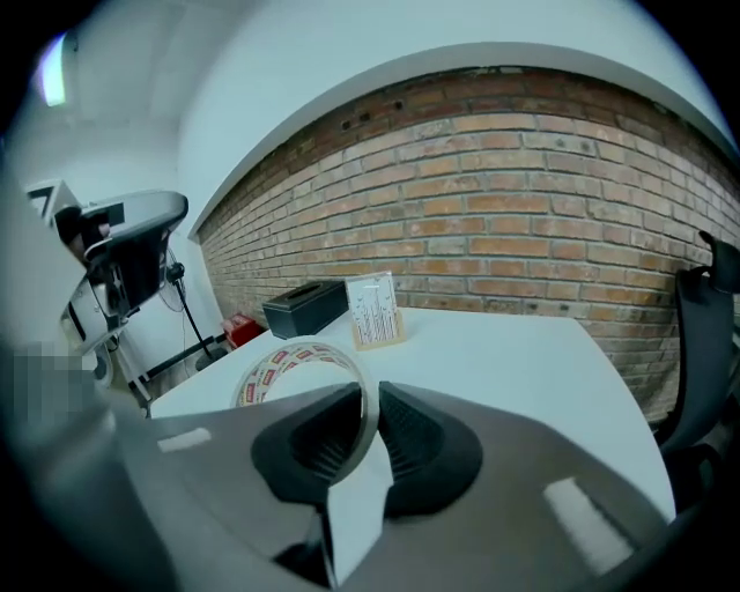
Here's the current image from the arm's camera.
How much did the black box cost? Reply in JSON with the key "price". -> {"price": "can't tell from the photo"}
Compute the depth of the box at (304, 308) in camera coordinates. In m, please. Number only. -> 0.39
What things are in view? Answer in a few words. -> Tape roll, black box, small card, table, brick wall, chair
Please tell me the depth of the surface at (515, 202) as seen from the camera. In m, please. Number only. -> 0.36
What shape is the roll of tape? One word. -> Ring
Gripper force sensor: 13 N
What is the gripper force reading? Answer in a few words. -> 13 N
